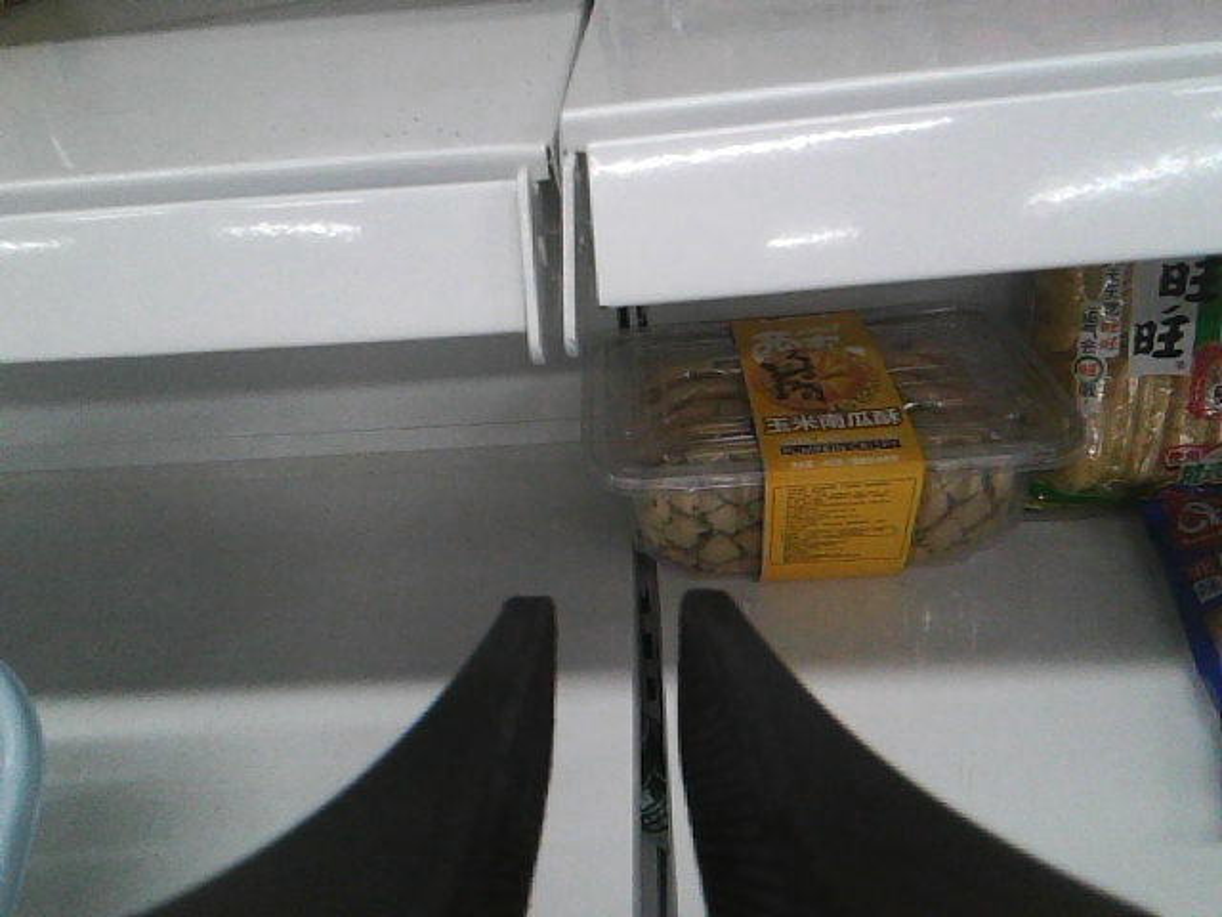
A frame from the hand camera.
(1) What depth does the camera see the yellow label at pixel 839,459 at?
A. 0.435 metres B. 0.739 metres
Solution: A. 0.435 metres
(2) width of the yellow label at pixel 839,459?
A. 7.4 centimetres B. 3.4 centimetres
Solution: A. 7.4 centimetres
